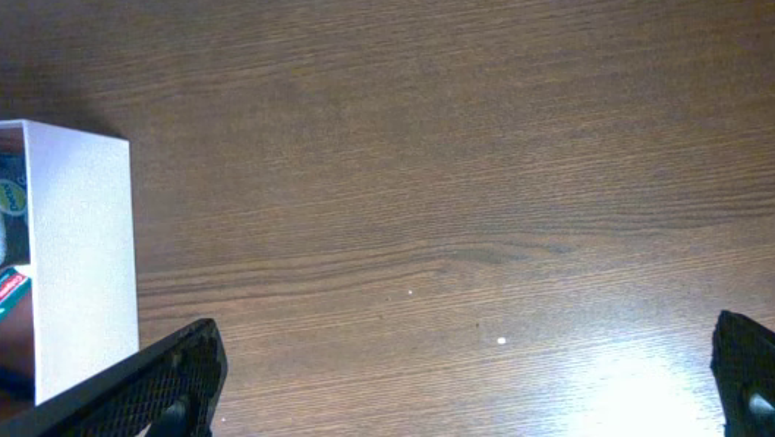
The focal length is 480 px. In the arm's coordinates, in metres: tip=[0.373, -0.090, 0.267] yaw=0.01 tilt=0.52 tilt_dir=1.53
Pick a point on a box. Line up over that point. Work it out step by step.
Box: at (79, 210)
Spot straight below the gripper: (441, 248)
Gap right in the image ≈ -0.239 m
Gap up in the image ≈ 0.026 m
Image right, in the arm's axes = (cos(yaw), sin(yaw)) = (cos(0.01), sin(0.01)) = (1.000, 0.010)
Image up, in the arm's axes = (-sin(yaw), cos(yaw)) = (-0.010, 1.000)
Move = gap right × image right + gap up × image up = -0.239 × (1.000, 0.010) + 0.026 × (-0.010, 1.000) = (-0.239, 0.024) m
Goal = tip + move = (0.373, -0.090) + (-0.239, 0.024) = (0.134, -0.066) m
Distance to move = √((-0.239)² + 0.024²) = 0.240 m
Lined up already (within 0.02 m)? 0.240 ≥ 0.02, so no
